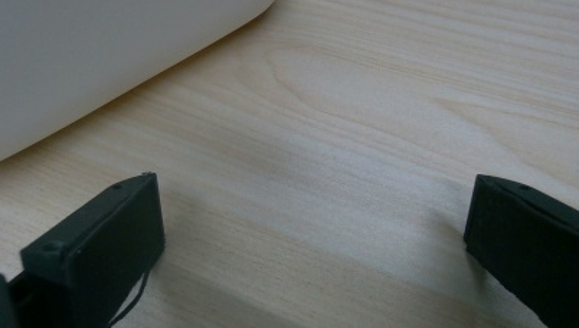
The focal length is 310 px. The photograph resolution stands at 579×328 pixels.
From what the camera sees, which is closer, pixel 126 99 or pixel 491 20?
pixel 126 99

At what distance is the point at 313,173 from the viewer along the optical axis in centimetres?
10.6

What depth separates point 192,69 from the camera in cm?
12.8

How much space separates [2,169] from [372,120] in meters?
0.132

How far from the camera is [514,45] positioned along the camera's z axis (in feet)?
0.446

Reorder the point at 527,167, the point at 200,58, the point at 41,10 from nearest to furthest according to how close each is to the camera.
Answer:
1. the point at 41,10
2. the point at 527,167
3. the point at 200,58

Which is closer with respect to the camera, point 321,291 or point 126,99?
point 321,291

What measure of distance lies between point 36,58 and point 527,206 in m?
0.134

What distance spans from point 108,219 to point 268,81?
0.082m

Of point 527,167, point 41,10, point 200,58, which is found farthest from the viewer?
point 200,58

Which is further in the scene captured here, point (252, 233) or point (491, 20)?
point (491, 20)

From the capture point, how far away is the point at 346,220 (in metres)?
0.099

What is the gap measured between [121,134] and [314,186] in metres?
0.073

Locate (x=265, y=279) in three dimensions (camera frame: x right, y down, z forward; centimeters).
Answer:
(-0.7, 3.4, 9.0)

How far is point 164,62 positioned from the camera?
4.46 inches

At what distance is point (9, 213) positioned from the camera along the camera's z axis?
3.90 inches

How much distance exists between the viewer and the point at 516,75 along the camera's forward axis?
0.128m

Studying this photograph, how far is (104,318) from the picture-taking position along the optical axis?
0.061 m

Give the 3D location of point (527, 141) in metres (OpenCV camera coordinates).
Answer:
(0.086, -0.008, 0.113)

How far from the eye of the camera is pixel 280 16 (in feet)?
0.472

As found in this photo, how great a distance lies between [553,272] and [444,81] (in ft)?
0.279

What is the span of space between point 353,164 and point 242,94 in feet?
0.167

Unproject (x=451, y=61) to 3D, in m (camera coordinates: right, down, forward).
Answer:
(0.068, -0.043, 0.131)
